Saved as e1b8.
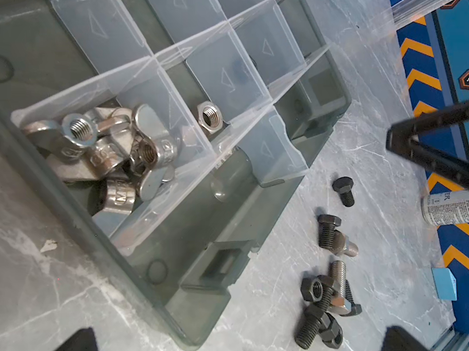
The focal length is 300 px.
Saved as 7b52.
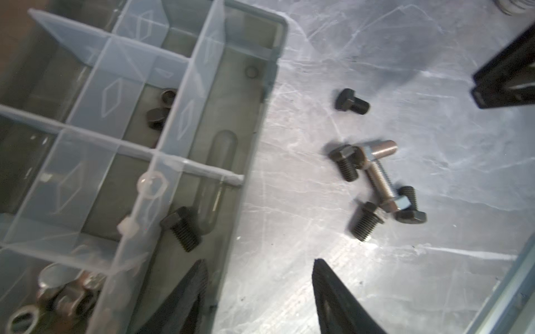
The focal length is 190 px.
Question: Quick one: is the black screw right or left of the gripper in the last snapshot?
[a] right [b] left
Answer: [b] left

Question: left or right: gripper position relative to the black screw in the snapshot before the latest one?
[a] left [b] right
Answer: [a] left

